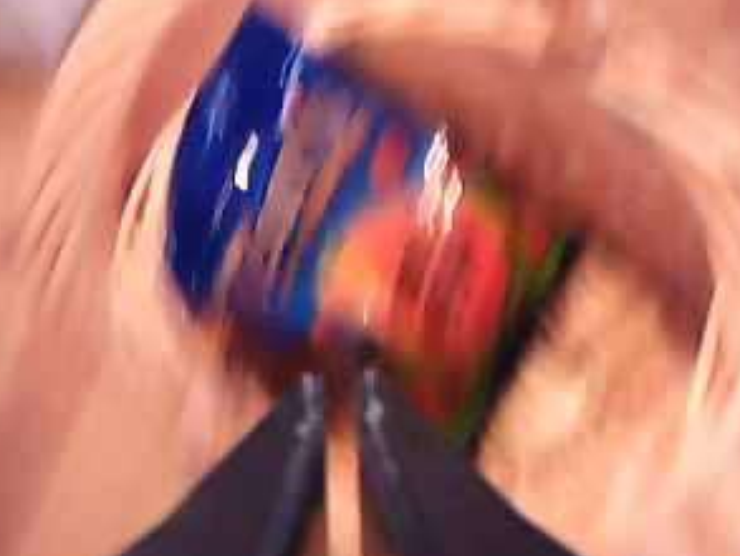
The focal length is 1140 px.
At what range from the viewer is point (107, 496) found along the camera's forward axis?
18.34 inches

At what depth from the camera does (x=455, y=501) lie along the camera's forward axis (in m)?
0.101

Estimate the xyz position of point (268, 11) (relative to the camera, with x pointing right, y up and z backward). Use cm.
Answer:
(-3.3, 8.6, -36.4)

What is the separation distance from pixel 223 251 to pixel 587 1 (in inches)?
5.07

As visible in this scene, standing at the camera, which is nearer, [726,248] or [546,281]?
[726,248]

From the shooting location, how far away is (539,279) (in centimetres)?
41.6

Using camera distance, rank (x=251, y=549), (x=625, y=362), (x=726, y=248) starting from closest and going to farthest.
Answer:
(x=251, y=549) < (x=726, y=248) < (x=625, y=362)

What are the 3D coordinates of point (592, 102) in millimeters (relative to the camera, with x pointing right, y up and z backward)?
(67, 53, -345)

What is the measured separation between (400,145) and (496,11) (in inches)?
2.14

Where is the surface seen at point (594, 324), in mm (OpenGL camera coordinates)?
(78, -16, -410)

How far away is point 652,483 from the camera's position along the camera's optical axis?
11.09 inches

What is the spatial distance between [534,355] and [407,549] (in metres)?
0.323

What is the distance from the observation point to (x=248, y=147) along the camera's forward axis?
356mm

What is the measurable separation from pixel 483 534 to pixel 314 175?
27.8 cm

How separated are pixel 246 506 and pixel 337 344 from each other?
263 millimetres

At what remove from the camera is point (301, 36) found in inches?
14.60

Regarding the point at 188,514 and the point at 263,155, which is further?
the point at 263,155

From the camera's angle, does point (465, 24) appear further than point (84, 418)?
No

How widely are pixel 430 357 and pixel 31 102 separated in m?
0.322

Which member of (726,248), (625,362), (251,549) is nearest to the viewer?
(251,549)

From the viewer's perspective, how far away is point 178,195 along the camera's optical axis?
0.344 metres

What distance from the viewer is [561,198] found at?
1.335 ft

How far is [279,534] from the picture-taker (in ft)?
0.318
